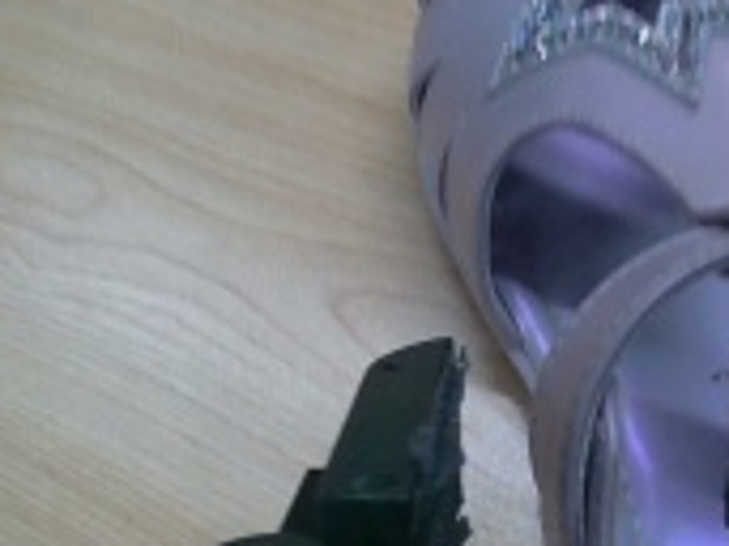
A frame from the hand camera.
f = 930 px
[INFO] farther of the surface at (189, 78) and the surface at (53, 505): The surface at (189, 78)
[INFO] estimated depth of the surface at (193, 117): 0.21 m
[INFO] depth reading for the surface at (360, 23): 0.21 m
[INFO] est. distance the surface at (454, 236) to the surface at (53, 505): 0.08 m
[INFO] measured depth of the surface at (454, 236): 0.16 m
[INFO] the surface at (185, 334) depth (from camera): 0.18 m
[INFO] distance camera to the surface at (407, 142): 0.19 m
